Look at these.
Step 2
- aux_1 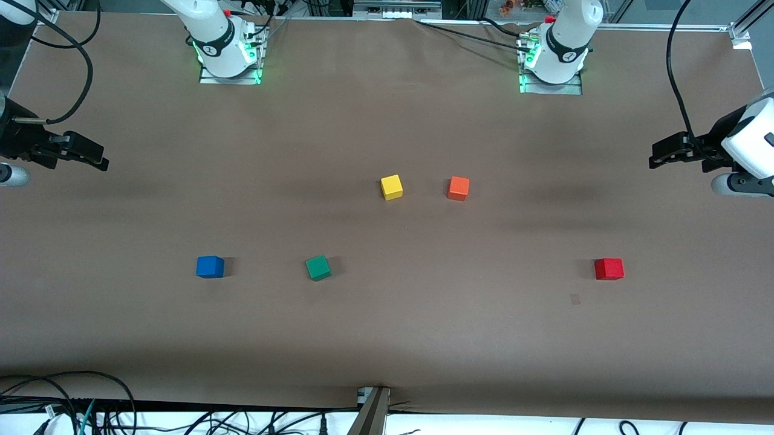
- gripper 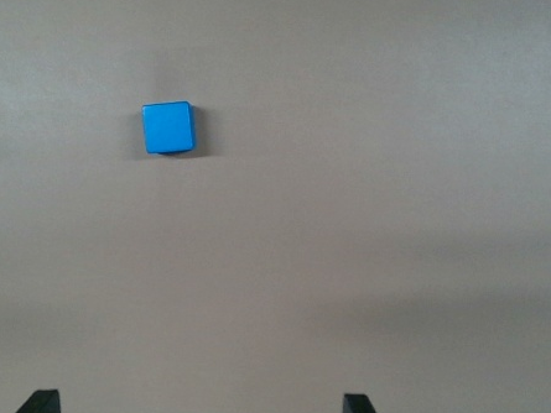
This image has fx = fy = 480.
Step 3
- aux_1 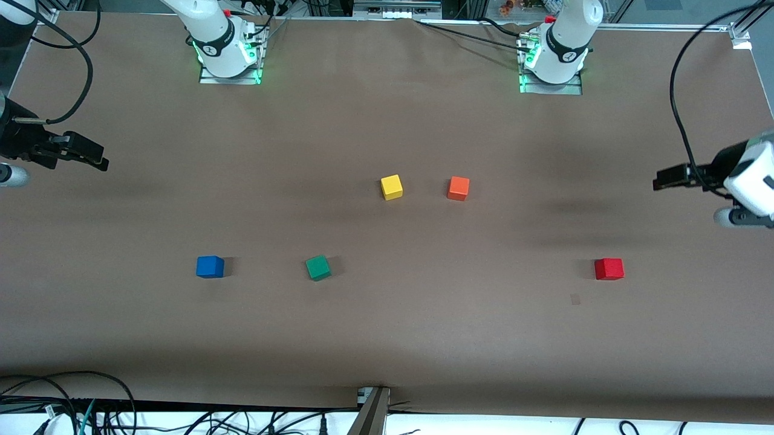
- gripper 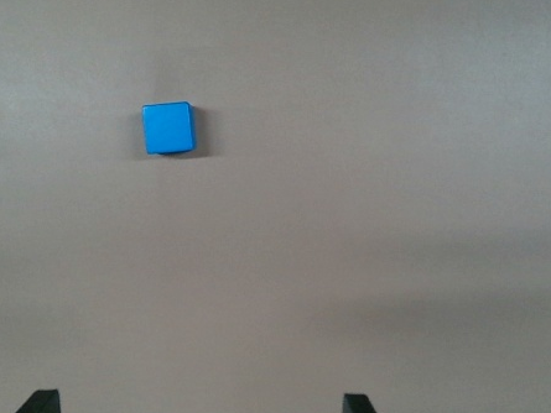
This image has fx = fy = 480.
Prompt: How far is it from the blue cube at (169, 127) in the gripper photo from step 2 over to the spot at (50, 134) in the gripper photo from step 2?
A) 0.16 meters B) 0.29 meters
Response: A) 0.16 meters

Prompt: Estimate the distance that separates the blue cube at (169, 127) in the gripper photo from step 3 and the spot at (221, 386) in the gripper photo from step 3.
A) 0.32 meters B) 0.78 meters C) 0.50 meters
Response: A) 0.32 meters

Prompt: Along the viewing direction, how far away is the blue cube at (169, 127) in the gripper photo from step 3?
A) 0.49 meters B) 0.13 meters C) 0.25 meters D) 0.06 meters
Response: A) 0.49 meters

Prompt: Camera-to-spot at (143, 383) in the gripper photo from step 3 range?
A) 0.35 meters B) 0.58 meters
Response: B) 0.58 meters

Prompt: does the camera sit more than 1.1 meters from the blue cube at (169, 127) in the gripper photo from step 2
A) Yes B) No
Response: B) No

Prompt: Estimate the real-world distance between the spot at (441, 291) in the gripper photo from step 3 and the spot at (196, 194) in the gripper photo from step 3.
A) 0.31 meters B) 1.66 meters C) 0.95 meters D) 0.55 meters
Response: A) 0.31 meters

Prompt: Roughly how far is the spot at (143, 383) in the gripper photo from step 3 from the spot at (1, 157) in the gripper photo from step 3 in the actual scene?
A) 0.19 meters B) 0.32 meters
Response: B) 0.32 meters

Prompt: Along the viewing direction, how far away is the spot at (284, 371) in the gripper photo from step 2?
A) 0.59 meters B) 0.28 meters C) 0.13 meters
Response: A) 0.59 meters

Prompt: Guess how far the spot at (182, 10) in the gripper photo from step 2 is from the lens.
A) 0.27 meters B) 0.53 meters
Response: B) 0.53 meters

